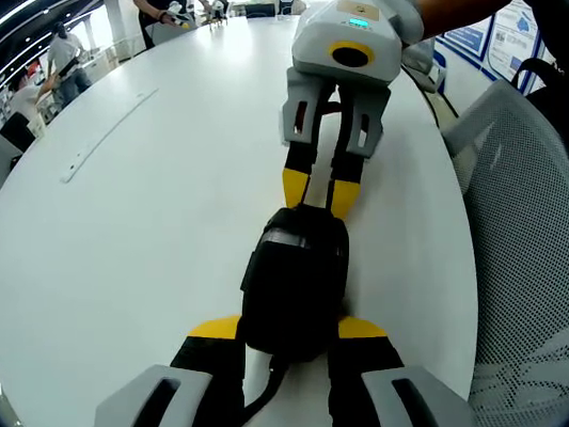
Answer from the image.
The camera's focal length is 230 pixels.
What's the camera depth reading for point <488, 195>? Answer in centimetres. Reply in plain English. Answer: About 20.5 centimeters from the camera.
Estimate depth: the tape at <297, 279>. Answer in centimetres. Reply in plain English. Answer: It's about 8.5 centimeters away.
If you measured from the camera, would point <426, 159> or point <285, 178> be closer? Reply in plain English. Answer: Should be point <285, 178>.
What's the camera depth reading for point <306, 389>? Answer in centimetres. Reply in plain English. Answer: Approximately 12.6 centimeters.
